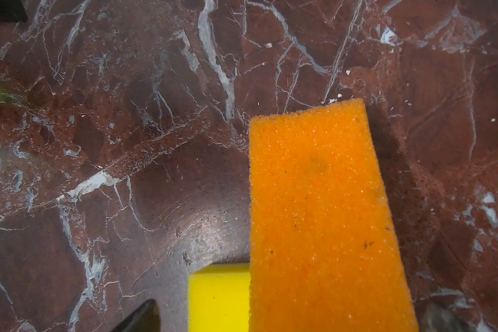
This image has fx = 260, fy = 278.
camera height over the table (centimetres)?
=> Approximately 16.7 cm.
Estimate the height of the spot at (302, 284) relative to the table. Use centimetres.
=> Approximately 4.4 cm.
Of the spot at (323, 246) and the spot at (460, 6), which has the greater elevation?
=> The spot at (323, 246).
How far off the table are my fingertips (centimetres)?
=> Approximately 6.8 cm.
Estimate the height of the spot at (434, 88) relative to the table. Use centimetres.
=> Approximately 0.0 cm.
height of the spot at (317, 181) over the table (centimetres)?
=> Approximately 3.1 cm.
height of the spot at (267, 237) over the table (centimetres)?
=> Approximately 3.9 cm.
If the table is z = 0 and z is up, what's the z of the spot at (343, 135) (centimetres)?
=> Approximately 2.7 cm.
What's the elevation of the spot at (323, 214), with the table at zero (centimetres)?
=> Approximately 3.5 cm.
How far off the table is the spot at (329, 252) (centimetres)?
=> Approximately 4.0 cm.
